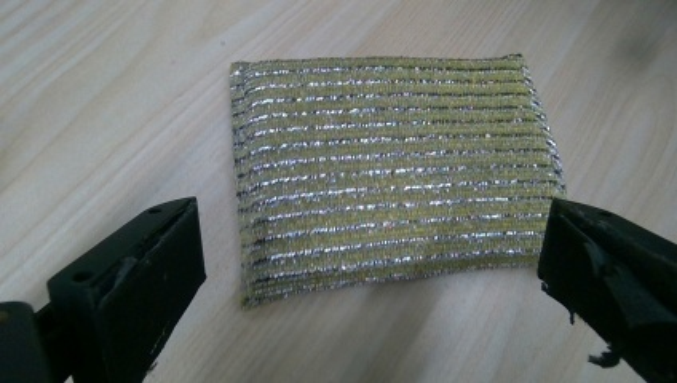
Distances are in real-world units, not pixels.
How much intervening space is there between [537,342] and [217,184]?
0.440 ft

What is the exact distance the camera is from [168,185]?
129mm

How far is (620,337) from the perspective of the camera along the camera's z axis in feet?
0.213

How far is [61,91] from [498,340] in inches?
7.60

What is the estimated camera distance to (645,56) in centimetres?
17.5

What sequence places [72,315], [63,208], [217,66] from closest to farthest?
[72,315] → [63,208] → [217,66]

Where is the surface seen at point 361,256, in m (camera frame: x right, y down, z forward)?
(0.009, 0.024, 0.130)

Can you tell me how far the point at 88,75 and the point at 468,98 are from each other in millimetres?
160

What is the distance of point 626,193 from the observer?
151mm

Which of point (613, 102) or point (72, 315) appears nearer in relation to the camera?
point (72, 315)

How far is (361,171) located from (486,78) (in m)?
0.076

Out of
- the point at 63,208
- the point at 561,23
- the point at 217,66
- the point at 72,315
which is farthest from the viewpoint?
the point at 561,23

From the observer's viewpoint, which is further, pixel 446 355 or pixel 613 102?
pixel 613 102

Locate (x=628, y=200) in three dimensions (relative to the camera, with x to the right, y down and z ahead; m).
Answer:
(0.127, 0.004, 0.150)

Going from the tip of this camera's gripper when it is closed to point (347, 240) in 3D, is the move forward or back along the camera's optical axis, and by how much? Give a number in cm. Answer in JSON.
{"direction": "forward", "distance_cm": 1.8}

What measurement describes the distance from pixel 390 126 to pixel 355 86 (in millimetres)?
23

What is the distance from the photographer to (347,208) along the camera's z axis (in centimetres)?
13.5

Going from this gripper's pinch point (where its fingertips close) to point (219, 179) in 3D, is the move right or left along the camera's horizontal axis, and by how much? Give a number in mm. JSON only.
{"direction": "left", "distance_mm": 55}

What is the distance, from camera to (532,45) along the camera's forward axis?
16.8 centimetres

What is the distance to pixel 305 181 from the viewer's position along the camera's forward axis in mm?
136

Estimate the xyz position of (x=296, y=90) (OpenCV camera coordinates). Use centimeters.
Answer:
(-1.8, -4.3, 14.6)

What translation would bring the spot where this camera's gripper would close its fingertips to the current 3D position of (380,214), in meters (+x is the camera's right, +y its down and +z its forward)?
(0.007, 0.001, 0.022)

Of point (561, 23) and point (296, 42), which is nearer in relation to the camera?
point (296, 42)

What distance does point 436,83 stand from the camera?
155mm

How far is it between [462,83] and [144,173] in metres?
0.138

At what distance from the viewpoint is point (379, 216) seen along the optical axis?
0.135 meters

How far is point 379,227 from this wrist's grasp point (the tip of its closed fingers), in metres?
0.022
